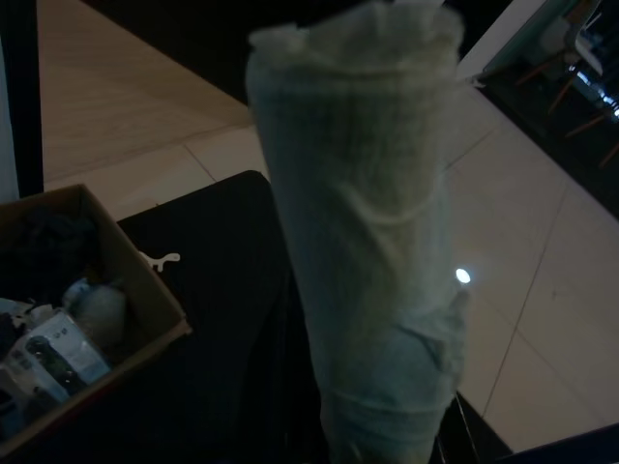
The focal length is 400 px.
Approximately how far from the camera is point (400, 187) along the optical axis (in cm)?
9.4

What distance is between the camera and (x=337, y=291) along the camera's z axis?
99mm

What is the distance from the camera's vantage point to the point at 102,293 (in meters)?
0.61

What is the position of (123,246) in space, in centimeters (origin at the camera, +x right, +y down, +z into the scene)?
(-28.9, 2.7, 60.1)

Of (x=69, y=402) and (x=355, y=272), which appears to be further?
(x=69, y=402)

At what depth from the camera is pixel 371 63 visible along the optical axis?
10.7cm

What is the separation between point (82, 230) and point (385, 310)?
0.64m

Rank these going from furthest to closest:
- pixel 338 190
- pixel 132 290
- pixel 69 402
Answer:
1. pixel 132 290
2. pixel 69 402
3. pixel 338 190

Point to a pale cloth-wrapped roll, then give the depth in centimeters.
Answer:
[372, 221], 9.3 centimeters

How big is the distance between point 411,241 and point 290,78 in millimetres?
59

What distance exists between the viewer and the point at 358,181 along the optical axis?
93 mm

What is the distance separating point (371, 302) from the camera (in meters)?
0.10

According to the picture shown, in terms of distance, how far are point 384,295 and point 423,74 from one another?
57 millimetres

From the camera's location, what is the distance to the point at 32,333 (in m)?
0.51

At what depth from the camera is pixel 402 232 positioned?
95 mm

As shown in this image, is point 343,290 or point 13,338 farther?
point 13,338

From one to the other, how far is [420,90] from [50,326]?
589mm

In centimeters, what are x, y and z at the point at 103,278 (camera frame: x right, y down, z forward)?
(-35.7, 8.5, 67.2)
